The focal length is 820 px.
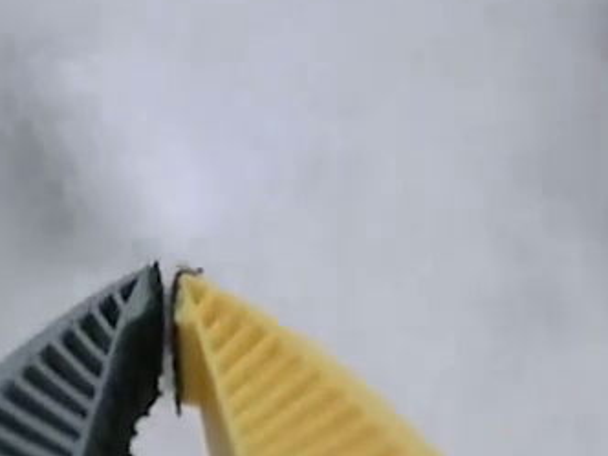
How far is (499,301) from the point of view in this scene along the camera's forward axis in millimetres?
184

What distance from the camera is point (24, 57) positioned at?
6.45 inches

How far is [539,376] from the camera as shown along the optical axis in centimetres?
18.5

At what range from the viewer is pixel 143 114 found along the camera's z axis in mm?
169

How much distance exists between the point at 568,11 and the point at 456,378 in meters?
0.087

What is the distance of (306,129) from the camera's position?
0.581ft

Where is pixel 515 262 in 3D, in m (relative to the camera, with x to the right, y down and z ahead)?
(0.045, 0.007, 0.186)

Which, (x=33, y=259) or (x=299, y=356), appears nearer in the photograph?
(x=299, y=356)

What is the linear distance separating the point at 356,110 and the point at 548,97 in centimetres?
4.5

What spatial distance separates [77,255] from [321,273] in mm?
50

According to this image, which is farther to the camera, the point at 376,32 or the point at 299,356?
the point at 376,32

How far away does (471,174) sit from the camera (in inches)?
7.29

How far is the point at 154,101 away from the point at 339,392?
0.284 ft

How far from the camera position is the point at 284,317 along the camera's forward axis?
17.3 cm

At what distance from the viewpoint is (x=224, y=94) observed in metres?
0.173

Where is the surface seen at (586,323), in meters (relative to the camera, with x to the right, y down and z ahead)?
(0.061, 0.020, 0.189)

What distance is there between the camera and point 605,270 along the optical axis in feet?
0.625

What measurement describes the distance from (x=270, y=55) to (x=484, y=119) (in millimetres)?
50

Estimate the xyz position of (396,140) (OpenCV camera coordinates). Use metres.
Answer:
(0.020, -0.019, 0.182)

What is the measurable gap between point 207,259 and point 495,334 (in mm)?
63

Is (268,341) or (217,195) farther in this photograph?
(217,195)
